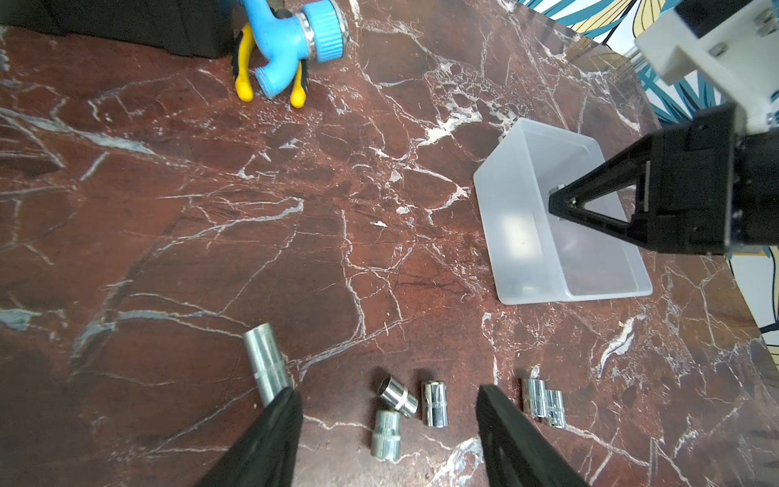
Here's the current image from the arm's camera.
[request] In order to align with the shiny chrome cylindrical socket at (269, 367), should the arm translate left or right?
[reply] Left.
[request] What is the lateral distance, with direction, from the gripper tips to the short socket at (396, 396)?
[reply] 0.5 cm right.
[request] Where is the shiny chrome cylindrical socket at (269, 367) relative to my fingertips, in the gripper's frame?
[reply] 6.8 cm left / 4.2 cm down / 4.6 cm forward.
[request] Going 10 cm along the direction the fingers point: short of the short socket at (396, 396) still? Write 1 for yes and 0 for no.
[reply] 0
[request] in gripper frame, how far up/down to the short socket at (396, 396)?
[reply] 7.6 cm down.
